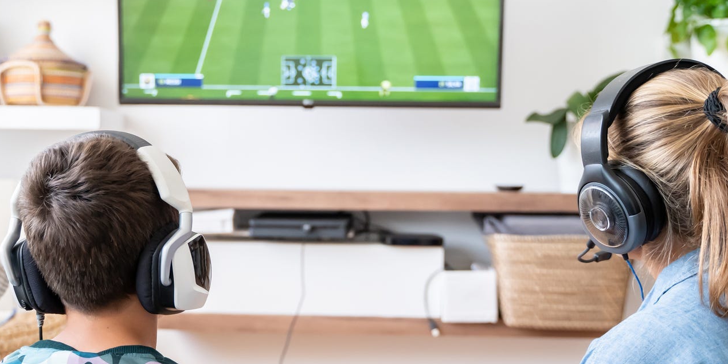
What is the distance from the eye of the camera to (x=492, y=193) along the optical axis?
215cm

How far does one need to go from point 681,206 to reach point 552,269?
135cm

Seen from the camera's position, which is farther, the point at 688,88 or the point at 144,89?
the point at 144,89

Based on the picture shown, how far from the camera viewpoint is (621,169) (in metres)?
0.80

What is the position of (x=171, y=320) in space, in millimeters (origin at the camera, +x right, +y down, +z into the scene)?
(-606, 435, 2079)

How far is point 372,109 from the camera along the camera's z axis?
2.39m

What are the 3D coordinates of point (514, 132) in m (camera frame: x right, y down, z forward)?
(0.53, -0.18, 2.42)

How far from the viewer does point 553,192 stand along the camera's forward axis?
7.52ft

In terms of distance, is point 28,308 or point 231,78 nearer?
point 28,308

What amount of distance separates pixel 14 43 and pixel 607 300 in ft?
7.17

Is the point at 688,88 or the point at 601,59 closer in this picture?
the point at 688,88

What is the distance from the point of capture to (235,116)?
2.37 meters

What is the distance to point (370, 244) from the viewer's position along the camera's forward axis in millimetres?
2189

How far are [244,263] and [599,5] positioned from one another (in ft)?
4.98

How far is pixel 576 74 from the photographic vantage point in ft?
7.89

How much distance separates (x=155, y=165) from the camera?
31.4 inches

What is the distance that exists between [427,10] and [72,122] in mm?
1203

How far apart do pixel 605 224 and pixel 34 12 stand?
2.19m

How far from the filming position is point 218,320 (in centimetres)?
214

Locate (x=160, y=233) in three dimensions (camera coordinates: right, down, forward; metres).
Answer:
(-0.25, 0.06, 0.81)

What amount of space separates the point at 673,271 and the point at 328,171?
1.70 metres
